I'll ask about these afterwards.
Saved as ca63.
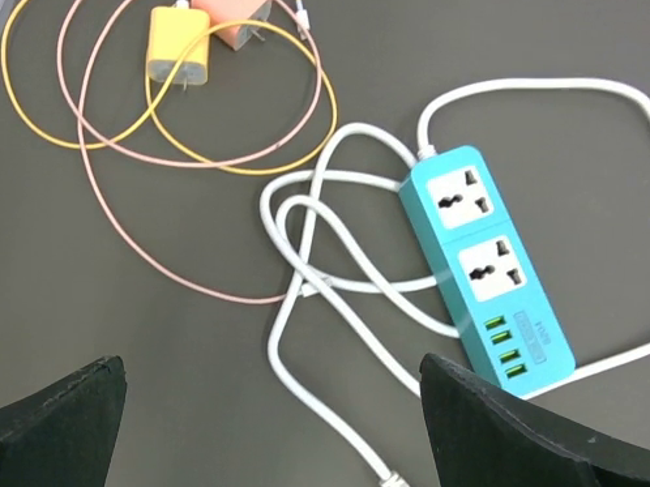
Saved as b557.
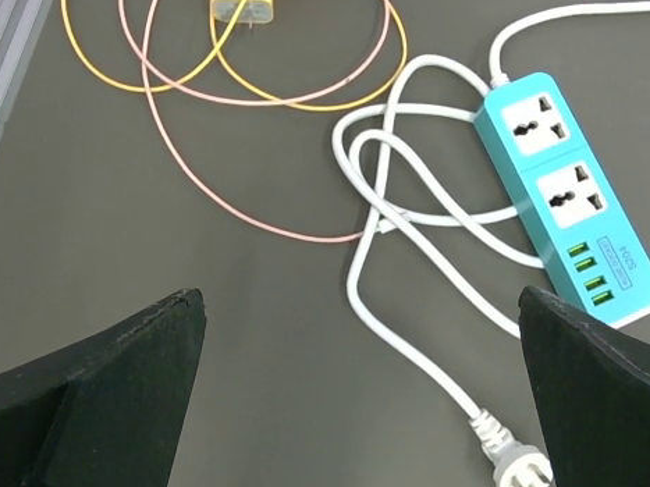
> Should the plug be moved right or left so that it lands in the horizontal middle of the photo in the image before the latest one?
right
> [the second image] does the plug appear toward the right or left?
right
